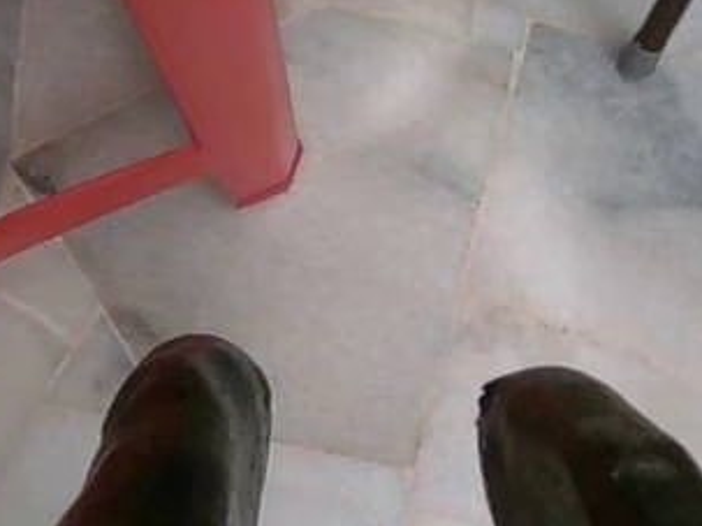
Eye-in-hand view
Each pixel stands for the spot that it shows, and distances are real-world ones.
Q1. Measure how far the spot at pixel 49,453 and the spot at pixel 311,256 are from each other. A rough figure will do.
A1. 0.22 m

Q2. Measure how far the spot at pixel 585,466 and the spot at pixel 571,269 are from each other. A rough figure will do.
A2. 0.59 m

Q3. Measure how far the spot at pixel 568,84 and the spot at pixel 513,91 are from each other. A rough figure will do.
A3. 0.04 m

Q4. Distance of the spot at pixel 513,91 from the lens? A rough figure will do.
A4. 0.66 m

Q5. Depth reading at the spot at pixel 311,256? A rough figure will do.
A5. 0.63 m

Q6. Depth reading at the spot at pixel 568,84? A rough figure will do.
A6. 0.67 m

Q7. For the spot at pixel 585,466 and the spot at pixel 49,453, whose distance to the camera is larger?
A7. The spot at pixel 49,453

Q8. How much distance separates the camera from the spot at pixel 571,269? A rough figure will do.
A8. 0.65 m

